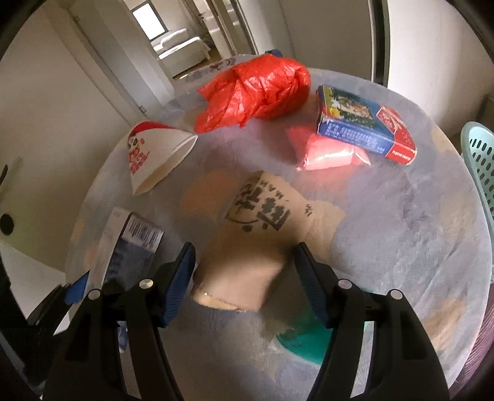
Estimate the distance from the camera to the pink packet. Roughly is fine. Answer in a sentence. By my estimate, the pink packet is 13 cm from the camera.
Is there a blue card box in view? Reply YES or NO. YES
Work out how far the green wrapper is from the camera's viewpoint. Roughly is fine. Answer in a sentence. From the lens, the green wrapper is about 8 cm away.
